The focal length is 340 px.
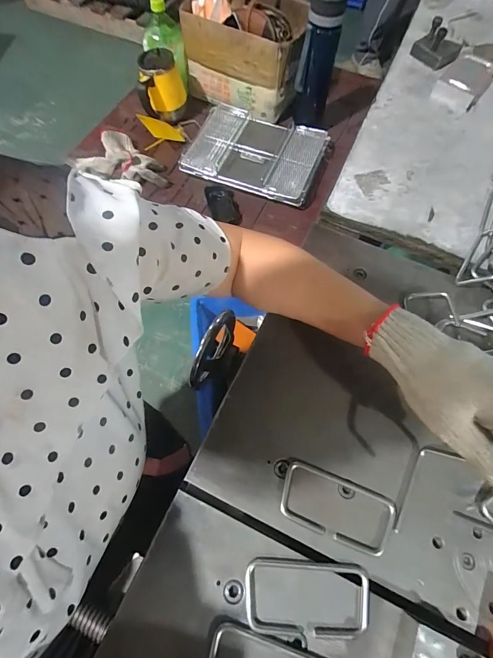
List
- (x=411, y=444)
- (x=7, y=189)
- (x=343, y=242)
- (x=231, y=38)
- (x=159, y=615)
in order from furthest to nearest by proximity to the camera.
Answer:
(x=231, y=38), (x=343, y=242), (x=411, y=444), (x=159, y=615), (x=7, y=189)

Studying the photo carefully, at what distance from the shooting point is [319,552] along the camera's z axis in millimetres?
307

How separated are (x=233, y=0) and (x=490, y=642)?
1.29 m

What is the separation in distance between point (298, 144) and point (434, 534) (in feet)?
2.77

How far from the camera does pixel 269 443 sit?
0.35 m

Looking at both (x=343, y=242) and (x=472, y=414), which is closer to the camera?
(x=472, y=414)

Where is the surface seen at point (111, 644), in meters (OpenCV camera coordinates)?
(-0.107, 0.249, 0.271)

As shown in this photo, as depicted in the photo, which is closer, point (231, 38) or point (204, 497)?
point (204, 497)

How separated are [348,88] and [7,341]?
1183mm

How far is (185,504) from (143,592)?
0.238 ft

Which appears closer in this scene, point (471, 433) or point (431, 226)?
point (471, 433)

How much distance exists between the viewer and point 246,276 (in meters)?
0.38

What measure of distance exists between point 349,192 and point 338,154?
1.789ft

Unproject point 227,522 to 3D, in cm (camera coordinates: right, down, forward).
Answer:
(-1.7, 17.8, 31.5)

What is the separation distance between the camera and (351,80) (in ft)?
3.40

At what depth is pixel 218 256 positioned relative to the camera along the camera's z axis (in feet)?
1.19

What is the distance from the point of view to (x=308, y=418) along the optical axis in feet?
1.17

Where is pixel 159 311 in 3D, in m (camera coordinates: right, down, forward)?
(-0.339, -0.066, 1.328)

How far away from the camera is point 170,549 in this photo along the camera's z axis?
306 mm

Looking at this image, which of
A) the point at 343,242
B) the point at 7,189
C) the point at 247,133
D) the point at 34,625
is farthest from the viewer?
the point at 247,133

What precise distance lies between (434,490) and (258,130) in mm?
909

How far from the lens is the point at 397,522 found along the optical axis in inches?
12.50

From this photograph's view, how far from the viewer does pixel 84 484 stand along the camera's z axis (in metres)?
0.28
